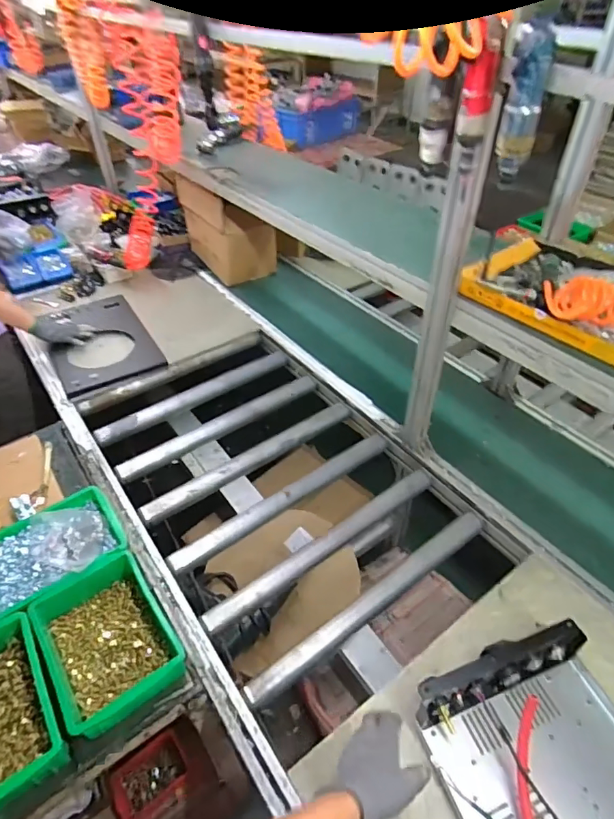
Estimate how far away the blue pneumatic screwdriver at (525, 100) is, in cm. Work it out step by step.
Edges: (540, 19), (508, 183)
Actual size across the view ≈ 21.2 cm
Apparent size = sqrt((540 - 508)^2 + (183 - 19)^2) = 167 px
Focal length ≈ 480 px
Distance = focal length * actual size / apparent size = 480 * 21.2 / 167 = 60.9 cm
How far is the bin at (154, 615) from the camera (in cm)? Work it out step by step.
Edges: (58, 590), (127, 718)
Actual size across the view ≈ 24.3 cm
Apparent size = sqrt((127 - 58)^2 + (718 - 590)^2) = 145 px
Distance = focal length * actual size / apparent size = 480 * 24.3 / 145 = 80.4 cm
